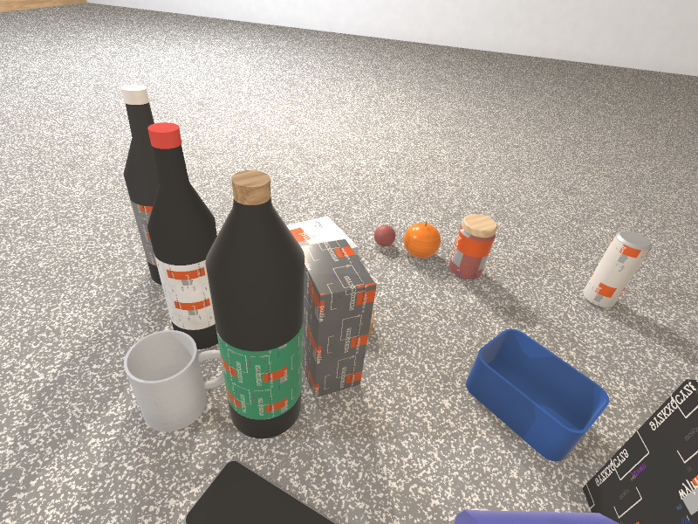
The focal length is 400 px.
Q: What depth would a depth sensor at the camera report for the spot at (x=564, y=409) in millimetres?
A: 536 mm
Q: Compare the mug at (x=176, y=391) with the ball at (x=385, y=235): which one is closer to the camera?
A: the mug
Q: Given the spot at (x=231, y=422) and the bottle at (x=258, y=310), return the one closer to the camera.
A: the bottle at (x=258, y=310)
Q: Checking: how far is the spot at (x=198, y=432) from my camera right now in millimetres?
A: 471 mm
